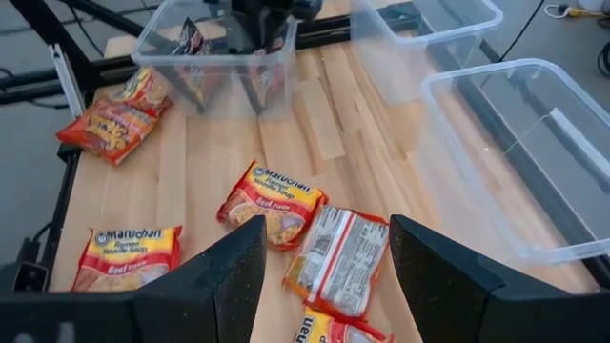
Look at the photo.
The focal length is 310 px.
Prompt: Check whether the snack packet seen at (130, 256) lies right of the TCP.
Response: no

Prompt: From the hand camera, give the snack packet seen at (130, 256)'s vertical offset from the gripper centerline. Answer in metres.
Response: 0.200 down

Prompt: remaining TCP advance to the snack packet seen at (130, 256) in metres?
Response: 0.257

